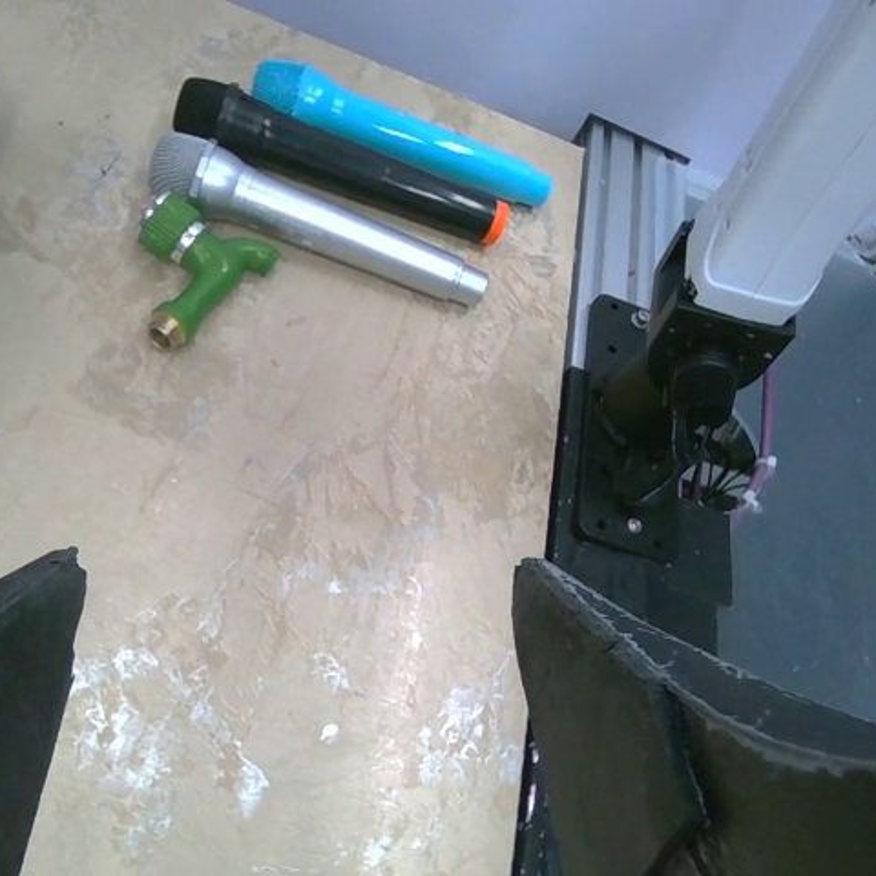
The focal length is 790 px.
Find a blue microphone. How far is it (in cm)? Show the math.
Position in the image: (292, 86)
Endpoints: (255, 71), (544, 199)
Size in the image = sqrt((544 - 255)^2 + (199 - 71)^2) = 316 px
True size ≈ 23.5 cm
Distance = focal length * true size / size in the image = 790 * 23.5 / 316 = 58.8 cm
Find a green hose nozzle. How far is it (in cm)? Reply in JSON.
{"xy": [218, 260], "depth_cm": 48.5}
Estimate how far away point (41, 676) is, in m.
0.125
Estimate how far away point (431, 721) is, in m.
0.418
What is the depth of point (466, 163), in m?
0.583
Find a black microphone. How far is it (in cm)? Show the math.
Position in the image: (292, 150)
Endpoints: (179, 97), (499, 235)
Size in the image = sqrt((499 - 179)^2 + (235 - 97)^2) = 348 px
True size ≈ 24.0 cm
Distance = focal length * true size / size in the image = 790 * 24.0 / 348 = 54.5 cm
